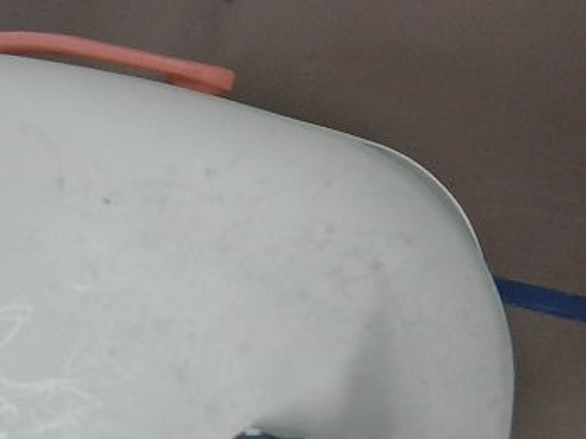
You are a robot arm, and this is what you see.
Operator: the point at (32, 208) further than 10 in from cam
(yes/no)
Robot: no
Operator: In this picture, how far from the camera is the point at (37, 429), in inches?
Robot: 6.4 in
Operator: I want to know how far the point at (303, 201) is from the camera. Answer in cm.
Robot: 15.3 cm
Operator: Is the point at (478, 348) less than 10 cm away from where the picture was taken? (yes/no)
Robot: no
